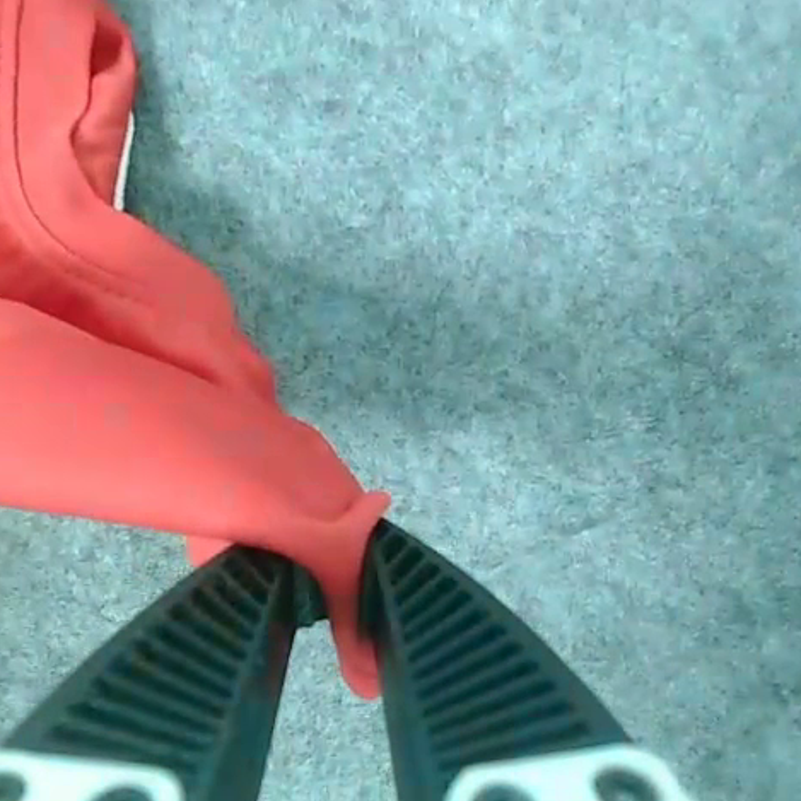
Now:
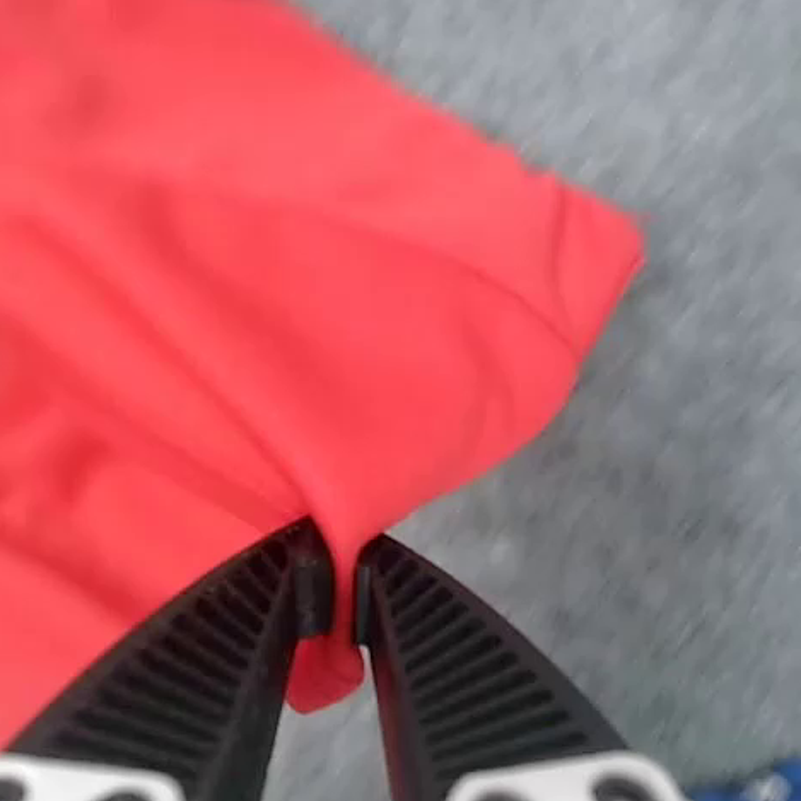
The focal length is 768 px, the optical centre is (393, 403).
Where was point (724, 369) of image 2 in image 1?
out of view
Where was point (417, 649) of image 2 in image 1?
on the gripper
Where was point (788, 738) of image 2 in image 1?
out of view
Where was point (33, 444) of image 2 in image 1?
hidden
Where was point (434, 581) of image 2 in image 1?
on the gripper
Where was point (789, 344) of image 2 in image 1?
out of view
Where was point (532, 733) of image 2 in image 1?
on the gripper
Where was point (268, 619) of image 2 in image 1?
on the gripper
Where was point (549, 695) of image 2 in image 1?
on the gripper
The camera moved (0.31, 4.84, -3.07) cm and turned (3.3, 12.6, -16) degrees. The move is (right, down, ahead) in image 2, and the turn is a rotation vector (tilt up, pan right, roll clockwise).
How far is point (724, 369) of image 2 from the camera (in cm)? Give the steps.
Match in image 1: out of view, so can't triangulate
Estimated depth ≈ 26.3 cm
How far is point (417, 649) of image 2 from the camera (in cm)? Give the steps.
Match in image 1: it moves with the camera, so can't triangulate
Estimated depth ≈ 9.9 cm
